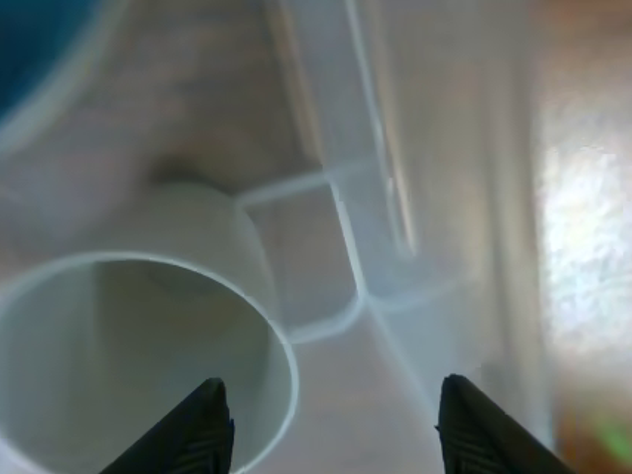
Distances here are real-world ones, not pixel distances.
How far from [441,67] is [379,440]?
20.1cm

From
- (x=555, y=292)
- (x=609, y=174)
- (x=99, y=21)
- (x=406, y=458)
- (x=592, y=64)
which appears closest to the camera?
(x=99, y=21)

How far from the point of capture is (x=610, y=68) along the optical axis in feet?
0.65

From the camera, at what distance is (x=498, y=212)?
0.720 ft

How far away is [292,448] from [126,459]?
0.722 ft

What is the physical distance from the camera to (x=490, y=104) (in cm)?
19.8

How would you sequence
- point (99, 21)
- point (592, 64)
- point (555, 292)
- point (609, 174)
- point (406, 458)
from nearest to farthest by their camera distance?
point (99, 21) → point (592, 64) → point (609, 174) → point (555, 292) → point (406, 458)

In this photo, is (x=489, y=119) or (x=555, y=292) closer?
(x=489, y=119)

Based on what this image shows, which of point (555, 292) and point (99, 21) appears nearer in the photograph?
point (99, 21)

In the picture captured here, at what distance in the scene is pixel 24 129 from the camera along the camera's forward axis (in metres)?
0.18

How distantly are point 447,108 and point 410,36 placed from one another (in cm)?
3.3

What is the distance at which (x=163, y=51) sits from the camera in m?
0.18

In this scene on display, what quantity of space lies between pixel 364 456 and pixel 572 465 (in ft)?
0.47

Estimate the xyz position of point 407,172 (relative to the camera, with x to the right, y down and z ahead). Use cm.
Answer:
(4.0, -2.8, 20.7)

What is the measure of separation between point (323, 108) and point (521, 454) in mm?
154

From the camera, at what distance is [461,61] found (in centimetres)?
18.9

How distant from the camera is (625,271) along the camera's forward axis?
0.795 feet

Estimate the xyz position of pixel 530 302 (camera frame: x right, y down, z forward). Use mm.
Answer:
(111, 34, 243)

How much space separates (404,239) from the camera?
0.22 meters

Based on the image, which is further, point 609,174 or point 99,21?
point 609,174

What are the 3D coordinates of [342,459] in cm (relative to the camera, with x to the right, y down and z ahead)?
(1.6, 12.7, 27.5)

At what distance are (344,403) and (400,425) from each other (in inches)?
1.53

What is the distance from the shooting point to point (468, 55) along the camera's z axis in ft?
0.62
